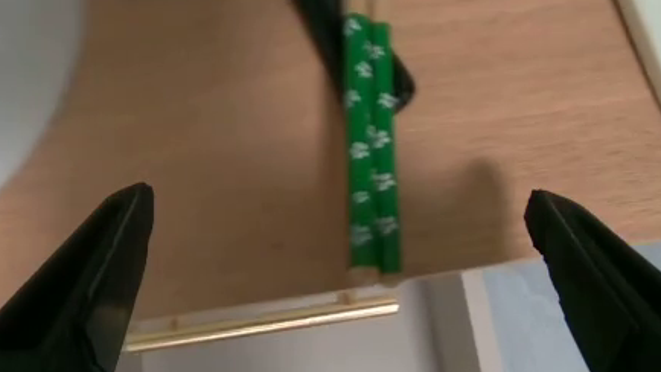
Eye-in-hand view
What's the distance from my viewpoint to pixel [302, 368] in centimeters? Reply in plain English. Pixel [302, 368] is at a depth of 55.2 cm.
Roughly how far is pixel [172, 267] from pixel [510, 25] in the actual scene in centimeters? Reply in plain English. A straight line from pixel [172, 267] to pixel [510, 25] would be 14.9 cm long.
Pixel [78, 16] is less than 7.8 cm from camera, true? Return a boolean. false
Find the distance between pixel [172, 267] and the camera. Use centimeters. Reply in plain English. The distance from the camera to pixel [172, 267] is 16.4 cm.
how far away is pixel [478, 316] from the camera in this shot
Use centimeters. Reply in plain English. The estimated depth of pixel [478, 316] from the camera is 46.3 cm.
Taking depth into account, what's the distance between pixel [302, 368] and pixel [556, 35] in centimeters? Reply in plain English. The segment joining pixel [302, 368] and pixel [556, 35] has a length of 46.2 cm.
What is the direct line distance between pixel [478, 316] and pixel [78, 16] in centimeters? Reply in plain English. The 3D distance between pixel [478, 316] and pixel [78, 16] comes to 40.8 cm.
